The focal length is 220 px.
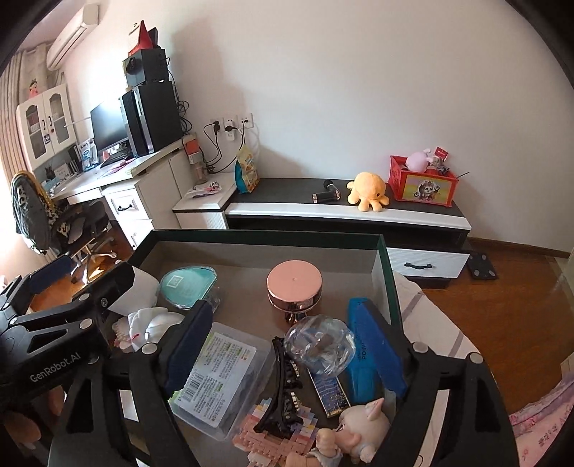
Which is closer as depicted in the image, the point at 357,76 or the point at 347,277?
the point at 347,277

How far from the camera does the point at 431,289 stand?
999 millimetres

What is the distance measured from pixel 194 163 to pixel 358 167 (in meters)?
0.911

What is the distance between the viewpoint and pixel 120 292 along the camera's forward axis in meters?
0.106

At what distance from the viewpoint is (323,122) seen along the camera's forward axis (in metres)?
0.985

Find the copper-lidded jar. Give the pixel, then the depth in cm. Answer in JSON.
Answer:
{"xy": [294, 287], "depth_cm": 17.4}

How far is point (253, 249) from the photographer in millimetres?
244

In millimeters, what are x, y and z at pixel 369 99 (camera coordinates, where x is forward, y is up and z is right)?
(851, 719, 423)

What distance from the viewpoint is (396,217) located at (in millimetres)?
851

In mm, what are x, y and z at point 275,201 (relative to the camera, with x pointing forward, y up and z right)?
(1017, 206, -36)

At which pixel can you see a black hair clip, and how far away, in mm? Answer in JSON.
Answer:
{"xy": [283, 388], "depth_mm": 134}

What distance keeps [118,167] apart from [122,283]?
116.4 centimetres

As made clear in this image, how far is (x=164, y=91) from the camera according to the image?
828mm

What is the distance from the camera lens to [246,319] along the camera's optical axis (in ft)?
0.693

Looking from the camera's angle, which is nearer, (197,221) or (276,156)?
(197,221)

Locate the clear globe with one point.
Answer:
(319,345)

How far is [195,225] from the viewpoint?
1073 millimetres

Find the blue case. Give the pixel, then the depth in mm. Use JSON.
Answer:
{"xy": [361, 372], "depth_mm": 143}

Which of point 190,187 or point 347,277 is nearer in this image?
point 347,277

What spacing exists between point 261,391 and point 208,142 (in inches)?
50.93

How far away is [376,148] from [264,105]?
24.60 inches
